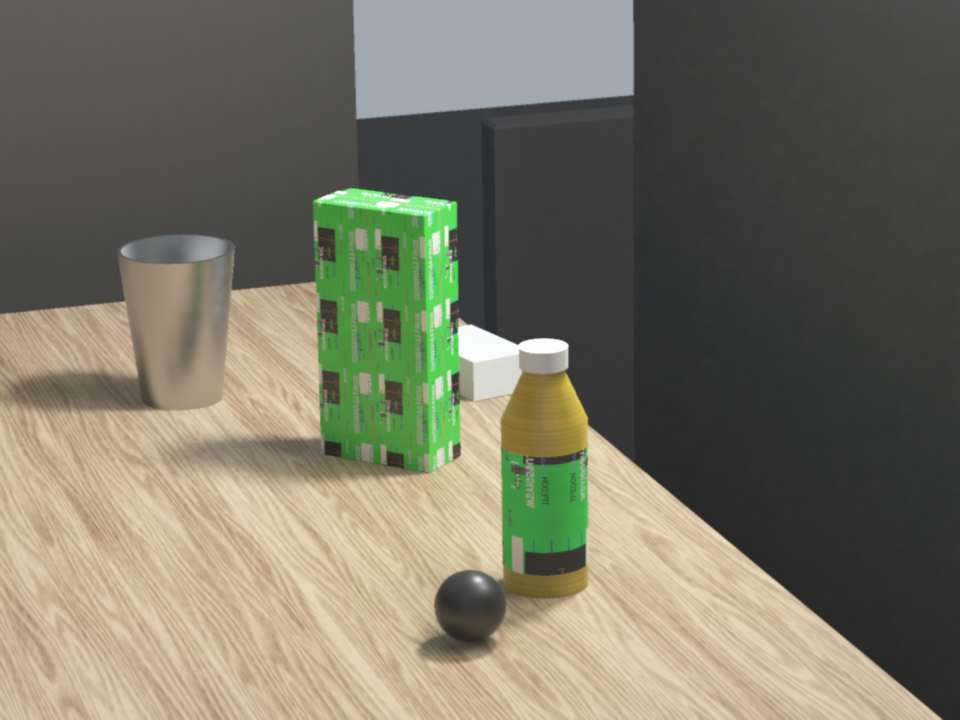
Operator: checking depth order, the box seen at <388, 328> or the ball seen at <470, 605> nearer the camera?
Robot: ball
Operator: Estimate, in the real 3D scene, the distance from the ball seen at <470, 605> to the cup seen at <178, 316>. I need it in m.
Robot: 0.52
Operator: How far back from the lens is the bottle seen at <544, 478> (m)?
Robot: 1.97
